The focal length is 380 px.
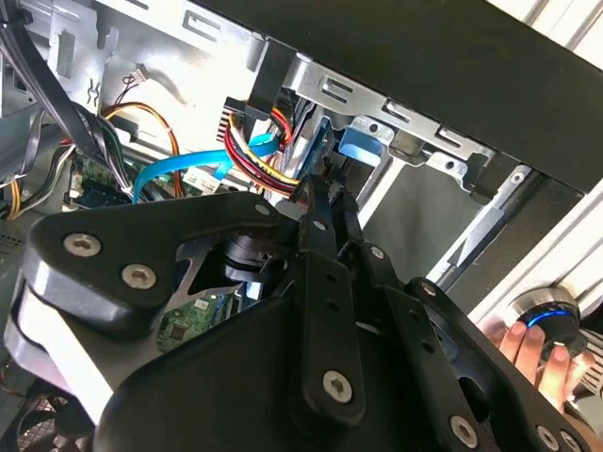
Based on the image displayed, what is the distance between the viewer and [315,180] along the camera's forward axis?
15.6 cm

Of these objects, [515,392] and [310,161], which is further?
[310,161]

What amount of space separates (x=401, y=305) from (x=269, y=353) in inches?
1.59

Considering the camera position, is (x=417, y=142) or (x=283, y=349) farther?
(x=417, y=142)

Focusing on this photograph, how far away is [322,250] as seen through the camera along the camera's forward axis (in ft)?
0.353

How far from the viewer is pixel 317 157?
6.34 inches

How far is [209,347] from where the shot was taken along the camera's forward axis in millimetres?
68

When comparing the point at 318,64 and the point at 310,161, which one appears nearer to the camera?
the point at 318,64

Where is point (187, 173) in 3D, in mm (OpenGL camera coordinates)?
(-79, 36, -262)

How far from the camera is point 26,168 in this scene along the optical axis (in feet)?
0.750

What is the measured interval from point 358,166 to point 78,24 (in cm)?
18.5

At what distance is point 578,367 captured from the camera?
1.266ft

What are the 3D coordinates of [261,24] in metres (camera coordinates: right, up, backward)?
(-0.011, 0.060, -0.111)

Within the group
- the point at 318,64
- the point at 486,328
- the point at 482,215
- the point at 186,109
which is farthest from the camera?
the point at 486,328

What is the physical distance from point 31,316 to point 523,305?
440 mm

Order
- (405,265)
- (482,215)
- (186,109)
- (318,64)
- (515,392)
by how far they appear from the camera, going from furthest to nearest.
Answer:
(186,109) > (405,265) > (482,215) > (318,64) > (515,392)

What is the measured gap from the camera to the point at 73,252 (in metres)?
0.068

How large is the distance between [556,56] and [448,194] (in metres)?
0.105

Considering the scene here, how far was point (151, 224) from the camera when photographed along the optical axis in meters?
0.084

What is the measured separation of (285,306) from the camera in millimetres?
86

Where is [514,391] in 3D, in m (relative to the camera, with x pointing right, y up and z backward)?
(0.051, -0.039, -0.087)

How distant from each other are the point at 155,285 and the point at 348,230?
79mm

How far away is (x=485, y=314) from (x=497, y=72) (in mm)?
367
